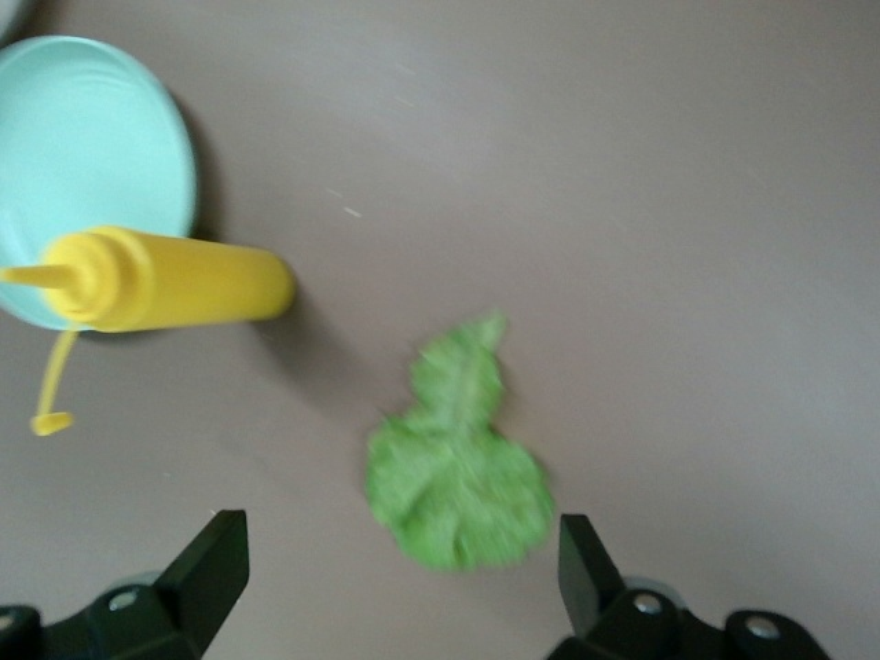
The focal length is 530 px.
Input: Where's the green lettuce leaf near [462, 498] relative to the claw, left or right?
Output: Right
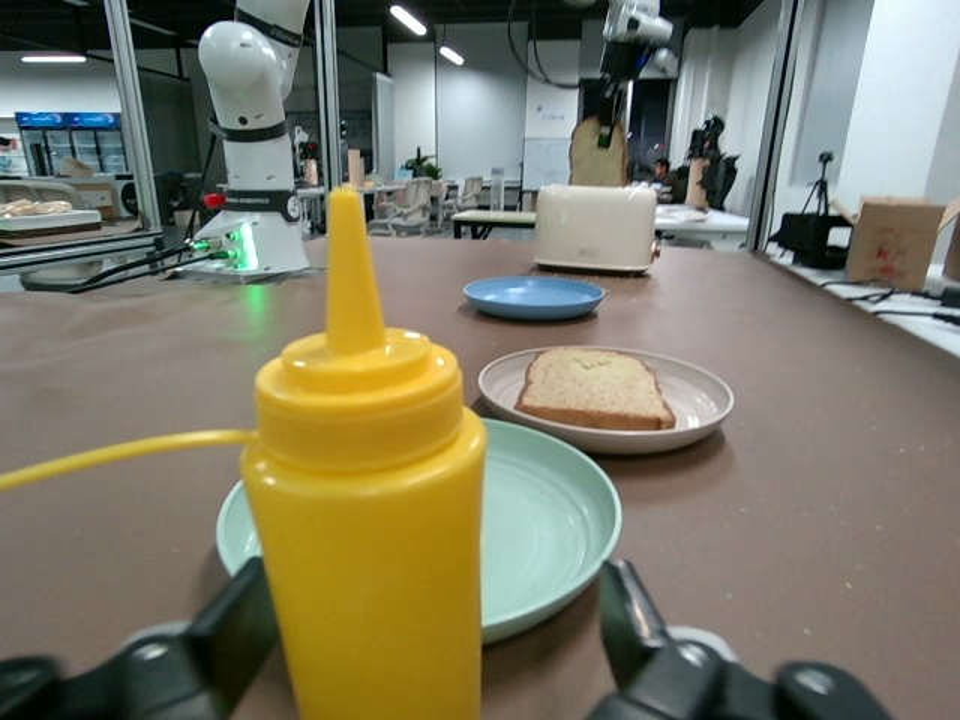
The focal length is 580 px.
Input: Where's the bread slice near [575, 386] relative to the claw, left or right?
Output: Right
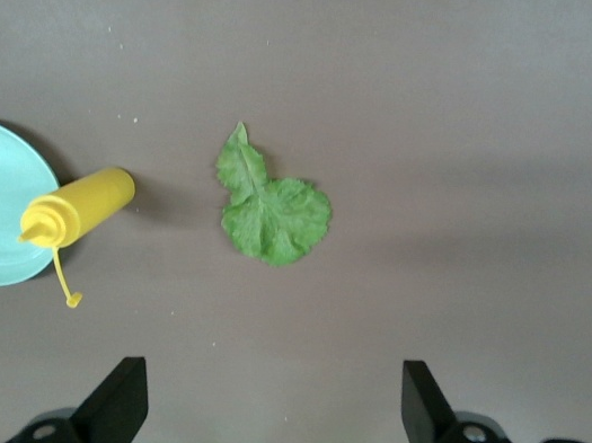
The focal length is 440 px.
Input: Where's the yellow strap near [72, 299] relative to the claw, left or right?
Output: Left
